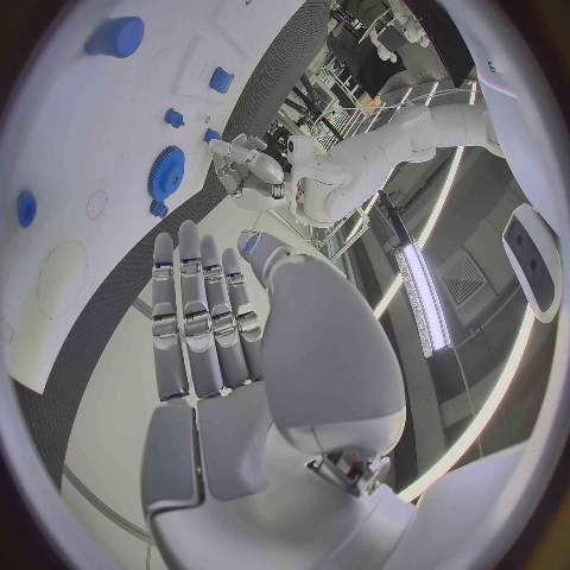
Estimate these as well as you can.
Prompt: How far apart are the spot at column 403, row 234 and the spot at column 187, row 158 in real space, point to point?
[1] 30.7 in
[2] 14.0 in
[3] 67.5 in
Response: [1]

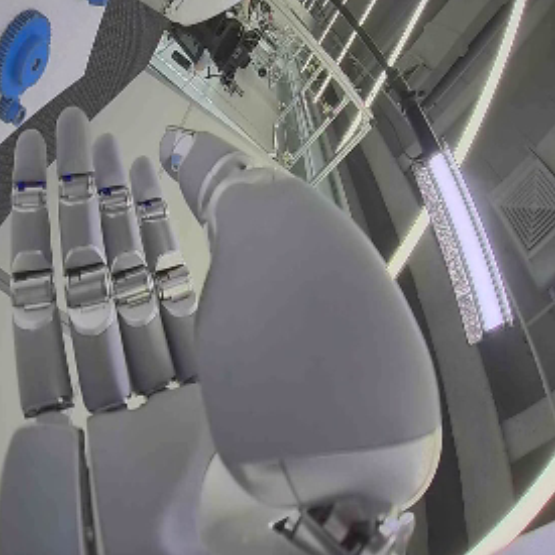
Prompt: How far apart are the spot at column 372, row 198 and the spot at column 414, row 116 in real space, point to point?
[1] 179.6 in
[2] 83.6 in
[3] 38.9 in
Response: [2]

